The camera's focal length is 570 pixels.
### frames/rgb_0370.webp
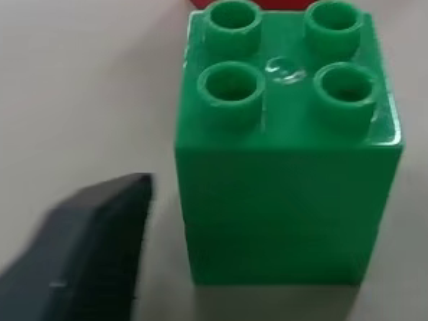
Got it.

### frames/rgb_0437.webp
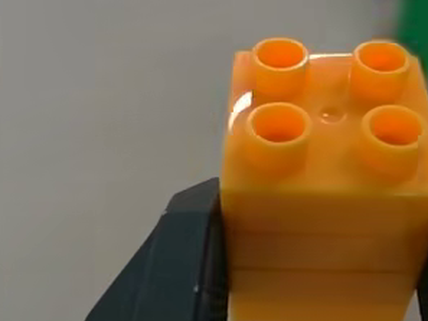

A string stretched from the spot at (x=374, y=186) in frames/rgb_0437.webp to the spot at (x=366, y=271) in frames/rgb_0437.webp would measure 0.017 m.
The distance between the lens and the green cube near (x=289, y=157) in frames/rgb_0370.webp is 0.084 m.
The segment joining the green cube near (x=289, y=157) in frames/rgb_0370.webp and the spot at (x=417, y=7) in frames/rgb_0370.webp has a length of 0.103 m.
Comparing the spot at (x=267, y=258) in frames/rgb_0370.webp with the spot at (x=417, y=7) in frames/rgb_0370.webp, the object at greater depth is the spot at (x=417, y=7) in frames/rgb_0370.webp.
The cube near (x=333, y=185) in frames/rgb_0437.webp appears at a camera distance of 0.078 m.
